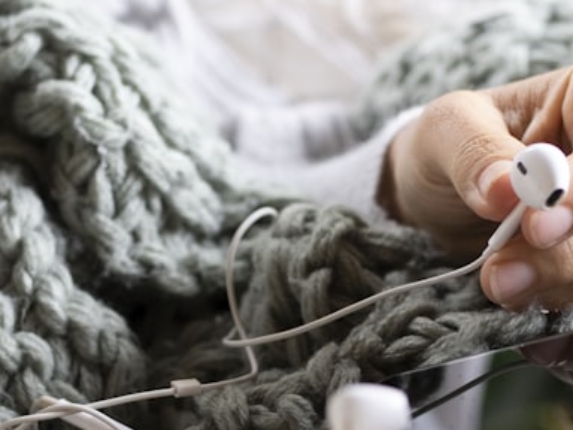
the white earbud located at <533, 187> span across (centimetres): 1.5
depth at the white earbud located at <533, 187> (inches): 17.5
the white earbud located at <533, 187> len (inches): 1.4
